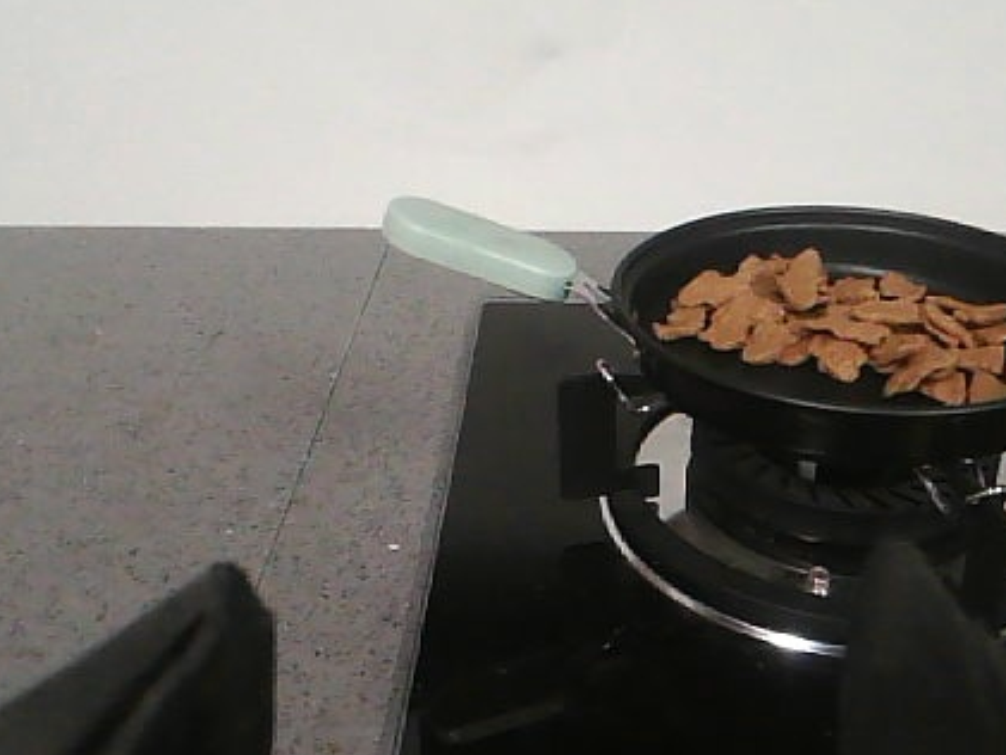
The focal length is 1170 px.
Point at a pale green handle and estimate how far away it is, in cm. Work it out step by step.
Position in the image: (481, 249)
Edges: (386, 217), (576, 281)
Size in pixels = sqrt((576 - 386)^2 + (281 - 217)^2) = 200 px
True size: about 6.4 cm
Depth = focal length * true size / size in pixels = 1170 * 6.4 / 200 = 37.4 cm
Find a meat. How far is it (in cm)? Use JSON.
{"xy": [849, 326], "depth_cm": 40.5}
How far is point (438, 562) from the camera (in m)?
0.415
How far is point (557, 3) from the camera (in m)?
0.616
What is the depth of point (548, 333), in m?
0.567
